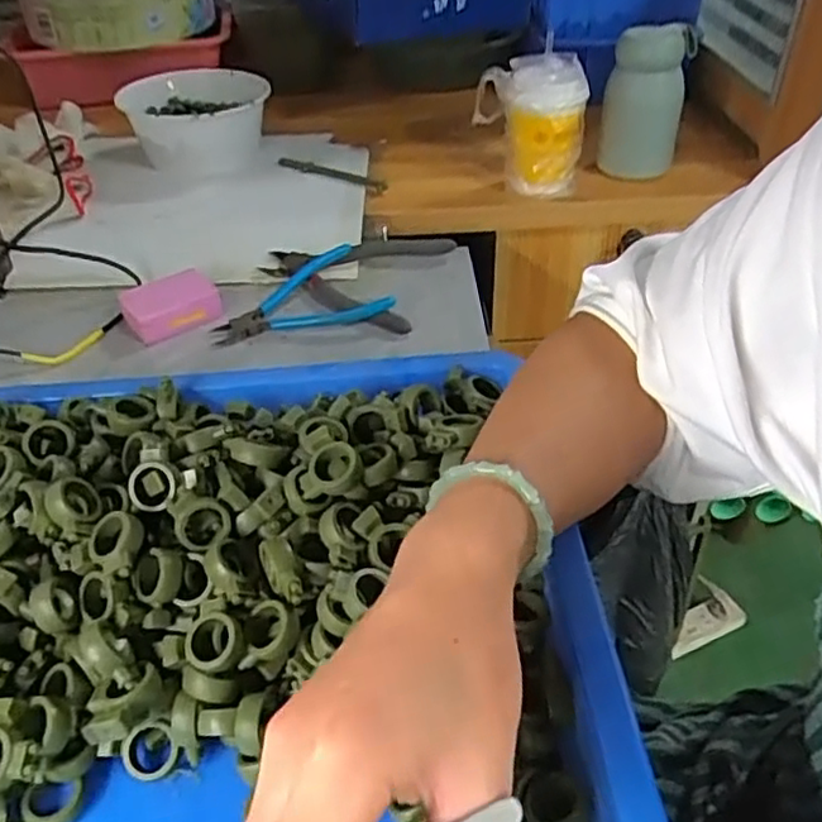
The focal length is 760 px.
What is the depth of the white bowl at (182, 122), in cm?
90.1
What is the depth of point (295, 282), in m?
0.655
